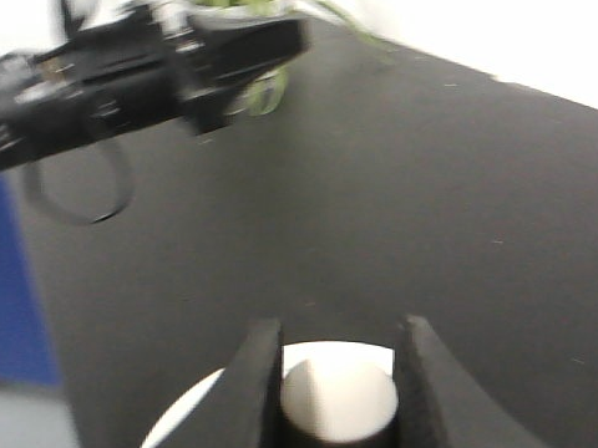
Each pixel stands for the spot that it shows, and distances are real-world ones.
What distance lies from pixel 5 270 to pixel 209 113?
1206 millimetres

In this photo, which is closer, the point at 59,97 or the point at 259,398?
the point at 259,398

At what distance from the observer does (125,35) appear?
0.35 m

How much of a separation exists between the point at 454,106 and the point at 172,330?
59.1cm

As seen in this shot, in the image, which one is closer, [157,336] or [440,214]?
[157,336]

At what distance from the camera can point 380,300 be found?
21.08 inches

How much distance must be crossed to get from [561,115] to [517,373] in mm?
527

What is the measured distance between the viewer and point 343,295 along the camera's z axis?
545 mm

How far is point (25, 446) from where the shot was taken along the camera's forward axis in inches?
56.55

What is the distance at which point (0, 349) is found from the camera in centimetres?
151.5

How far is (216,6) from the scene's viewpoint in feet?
3.27

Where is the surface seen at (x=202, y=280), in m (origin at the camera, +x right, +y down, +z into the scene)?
(-0.089, 0.053, 0.585)

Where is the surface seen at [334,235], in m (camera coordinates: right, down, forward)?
(0.037, 0.012, 0.634)

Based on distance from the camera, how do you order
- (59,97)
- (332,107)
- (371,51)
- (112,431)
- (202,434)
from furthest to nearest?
(371,51), (332,107), (112,431), (59,97), (202,434)

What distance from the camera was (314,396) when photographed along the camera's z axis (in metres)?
0.11

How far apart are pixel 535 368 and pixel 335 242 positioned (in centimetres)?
23.7

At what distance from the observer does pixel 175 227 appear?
0.68 m

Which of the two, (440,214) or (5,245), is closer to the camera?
(440,214)

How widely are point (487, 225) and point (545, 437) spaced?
27.2 cm

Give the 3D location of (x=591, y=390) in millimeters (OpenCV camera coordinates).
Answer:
(206, 117, 429)

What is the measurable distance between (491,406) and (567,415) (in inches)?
14.72

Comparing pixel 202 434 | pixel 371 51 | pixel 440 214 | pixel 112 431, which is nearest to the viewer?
pixel 202 434

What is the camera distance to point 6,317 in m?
1.46
